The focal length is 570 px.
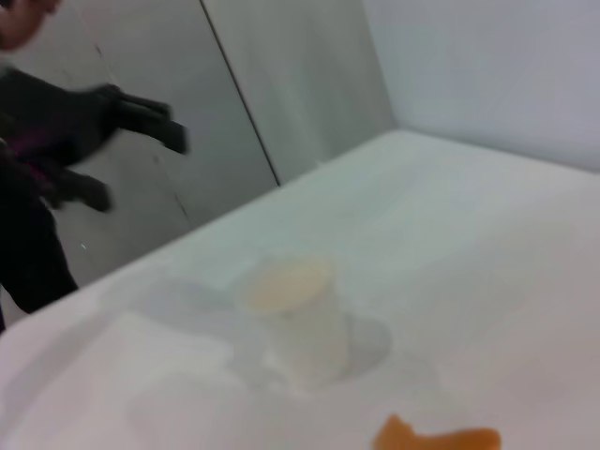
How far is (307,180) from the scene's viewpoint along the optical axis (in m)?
0.766

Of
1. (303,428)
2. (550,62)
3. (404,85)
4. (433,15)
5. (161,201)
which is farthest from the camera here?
(161,201)

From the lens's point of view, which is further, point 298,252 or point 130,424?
point 298,252

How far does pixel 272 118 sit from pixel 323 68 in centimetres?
51.2

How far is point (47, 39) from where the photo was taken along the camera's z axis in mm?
1783

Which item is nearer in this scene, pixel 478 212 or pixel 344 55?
pixel 478 212

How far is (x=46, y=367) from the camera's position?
0.566 metres

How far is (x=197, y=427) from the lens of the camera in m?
0.421

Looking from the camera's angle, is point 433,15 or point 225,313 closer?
point 225,313

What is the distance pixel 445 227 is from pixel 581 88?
0.569 feet

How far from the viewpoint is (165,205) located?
2.099m

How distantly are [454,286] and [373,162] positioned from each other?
0.313m

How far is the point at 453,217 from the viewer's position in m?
0.554

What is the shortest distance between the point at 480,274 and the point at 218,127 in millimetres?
1720

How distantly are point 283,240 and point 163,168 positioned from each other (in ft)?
4.969

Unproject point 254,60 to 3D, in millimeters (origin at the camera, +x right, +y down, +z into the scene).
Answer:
(-156, -499, 1710)

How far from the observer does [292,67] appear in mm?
1485

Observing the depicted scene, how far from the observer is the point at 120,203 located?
2039mm

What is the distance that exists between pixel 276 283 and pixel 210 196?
5.798 feet

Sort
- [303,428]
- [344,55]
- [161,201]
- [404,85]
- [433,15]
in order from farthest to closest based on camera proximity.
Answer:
[161,201], [344,55], [404,85], [433,15], [303,428]

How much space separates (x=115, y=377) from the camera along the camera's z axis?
0.512 metres

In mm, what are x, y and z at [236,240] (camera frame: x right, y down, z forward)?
(-83, 17, 678)

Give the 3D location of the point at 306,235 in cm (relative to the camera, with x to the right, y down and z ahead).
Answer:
(0.0, 1.0, 62.7)
